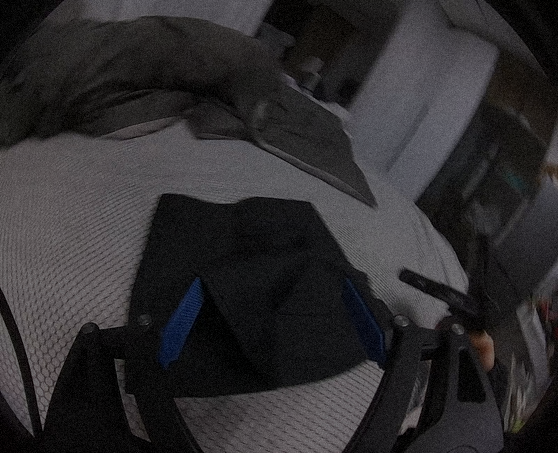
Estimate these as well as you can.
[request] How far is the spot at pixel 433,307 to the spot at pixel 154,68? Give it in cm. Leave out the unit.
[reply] 100.8
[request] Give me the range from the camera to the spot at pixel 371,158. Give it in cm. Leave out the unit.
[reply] 225.1
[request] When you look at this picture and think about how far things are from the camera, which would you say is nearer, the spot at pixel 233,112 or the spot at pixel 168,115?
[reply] spot at pixel 168,115
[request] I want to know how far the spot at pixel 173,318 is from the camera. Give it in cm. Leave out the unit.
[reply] 7.3
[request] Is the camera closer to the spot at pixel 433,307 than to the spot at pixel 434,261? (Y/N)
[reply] Y
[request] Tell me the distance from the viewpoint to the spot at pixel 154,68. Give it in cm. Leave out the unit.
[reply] 42.2
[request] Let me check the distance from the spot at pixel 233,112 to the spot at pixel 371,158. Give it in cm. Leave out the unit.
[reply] 208.4
